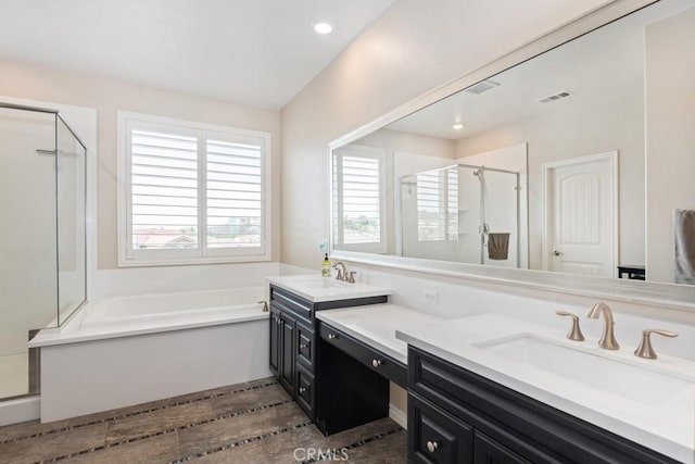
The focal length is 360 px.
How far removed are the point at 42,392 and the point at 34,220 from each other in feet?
5.58

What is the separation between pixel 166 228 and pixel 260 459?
8.58 ft

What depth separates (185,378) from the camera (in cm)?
281

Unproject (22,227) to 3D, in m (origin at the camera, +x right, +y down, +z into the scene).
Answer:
(-2.95, -0.04, 3.24)

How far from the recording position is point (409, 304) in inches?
90.0

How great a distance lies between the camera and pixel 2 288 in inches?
126

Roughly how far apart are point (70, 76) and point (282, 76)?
199 centimetres

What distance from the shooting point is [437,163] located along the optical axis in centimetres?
211

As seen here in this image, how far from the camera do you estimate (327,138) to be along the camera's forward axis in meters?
3.24

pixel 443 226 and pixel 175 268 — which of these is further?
pixel 175 268

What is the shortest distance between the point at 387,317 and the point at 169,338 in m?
1.77

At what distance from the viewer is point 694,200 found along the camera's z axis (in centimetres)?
110

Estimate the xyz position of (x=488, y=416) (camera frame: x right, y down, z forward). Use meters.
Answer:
(0.42, 0.55, 1.06)

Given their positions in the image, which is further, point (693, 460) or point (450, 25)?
point (450, 25)

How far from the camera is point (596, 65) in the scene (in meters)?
1.33

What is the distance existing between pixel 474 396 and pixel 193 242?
11.6ft

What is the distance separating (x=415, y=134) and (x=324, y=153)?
1.27 metres

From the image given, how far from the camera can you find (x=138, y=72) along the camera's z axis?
337 centimetres

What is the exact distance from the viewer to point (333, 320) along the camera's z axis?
80.7 inches

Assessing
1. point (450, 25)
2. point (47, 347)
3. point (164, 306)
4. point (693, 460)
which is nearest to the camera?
point (693, 460)

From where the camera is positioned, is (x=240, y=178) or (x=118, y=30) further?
(x=240, y=178)

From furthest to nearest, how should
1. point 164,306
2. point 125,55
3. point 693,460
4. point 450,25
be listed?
point 164,306 → point 125,55 → point 450,25 → point 693,460

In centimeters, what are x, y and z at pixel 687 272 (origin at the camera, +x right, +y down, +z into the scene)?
(107, 13, 112)
